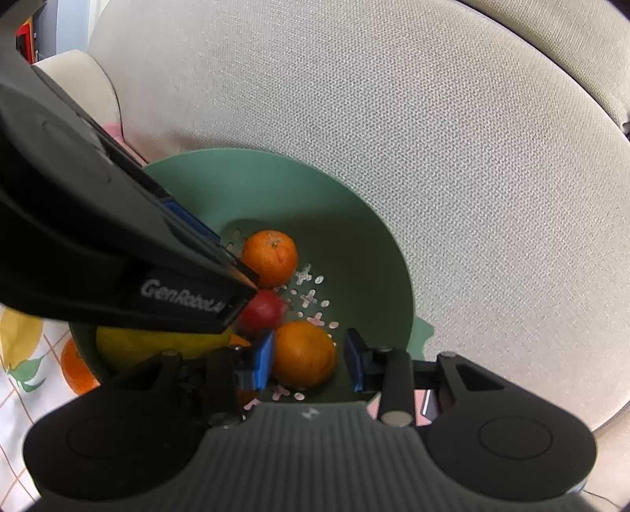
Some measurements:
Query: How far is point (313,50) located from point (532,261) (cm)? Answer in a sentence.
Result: From point (313,50) to point (532,261) it is 23.0 cm.
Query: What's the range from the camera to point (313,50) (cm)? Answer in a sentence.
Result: Point (313,50) is at a depth of 18.4 cm.
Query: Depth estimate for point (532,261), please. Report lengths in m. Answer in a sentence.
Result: Relative to the camera, point (532,261) sits at a depth of 0.172 m.
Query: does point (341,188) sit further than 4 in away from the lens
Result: Yes.
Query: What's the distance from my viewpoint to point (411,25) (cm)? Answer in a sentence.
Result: Along the camera's viewing axis, point (411,25) is 15.6 cm out.
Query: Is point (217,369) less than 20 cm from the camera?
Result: Yes.
